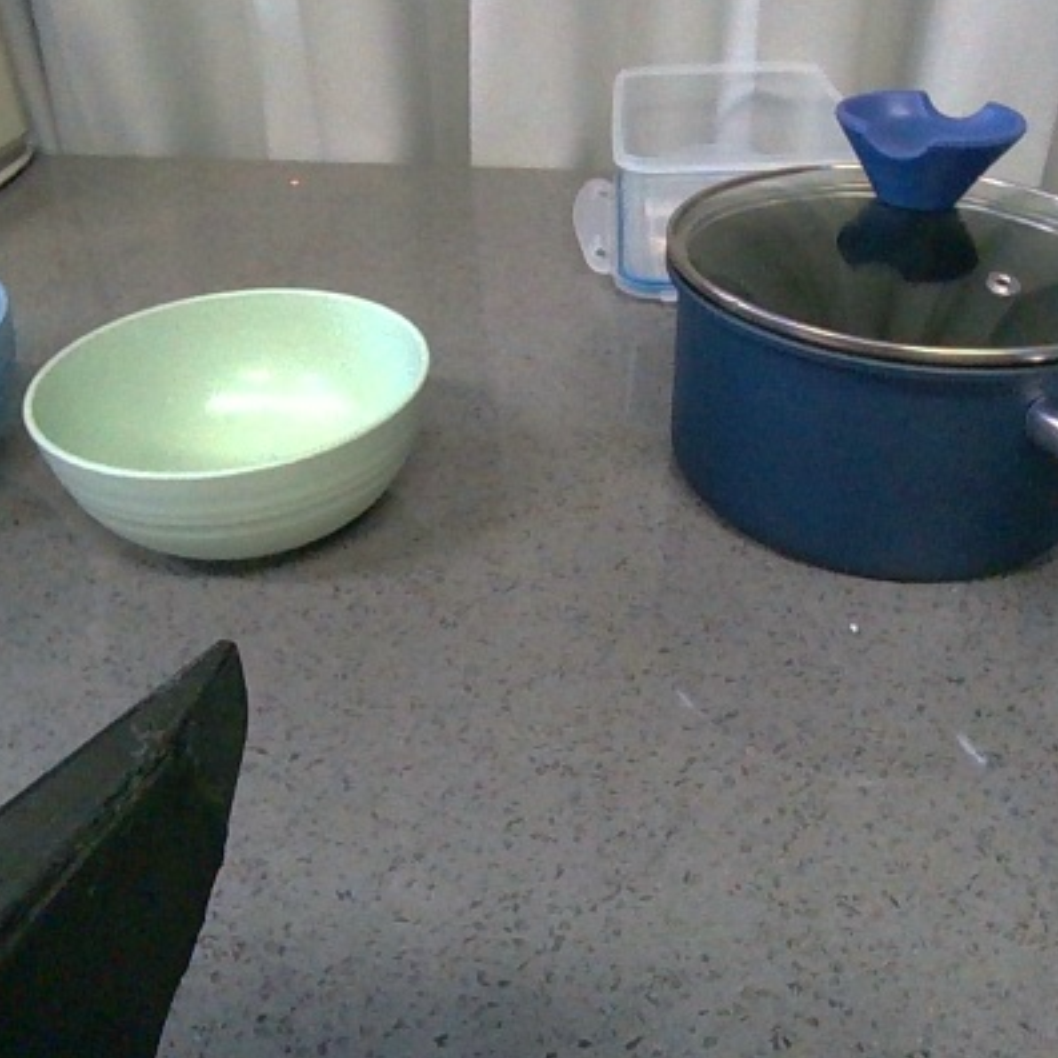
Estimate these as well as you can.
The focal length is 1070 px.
When adding a border on one side to centre the whole pot located at 896,409, which side gets the border, left or right?
right

Which direction, left or right, would you tug the green bowl located at 227,422 to get it farther from the middle of the image?
left

Which side of the image, right or left, is farther from the green bowl located at 227,422?
right

